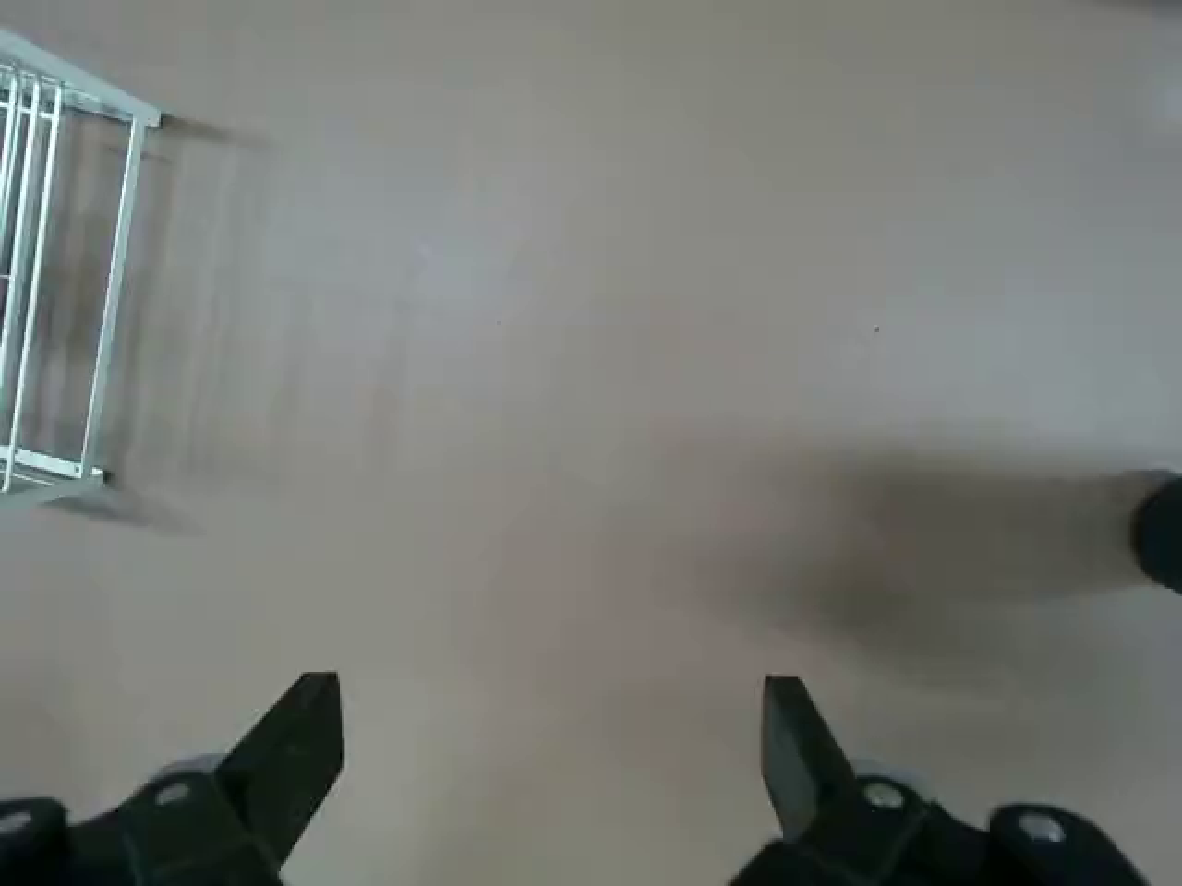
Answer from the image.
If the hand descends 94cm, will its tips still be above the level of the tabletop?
No.
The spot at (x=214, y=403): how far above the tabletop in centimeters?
Around 0.0cm.
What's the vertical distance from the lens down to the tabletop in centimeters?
Around 58.3cm.
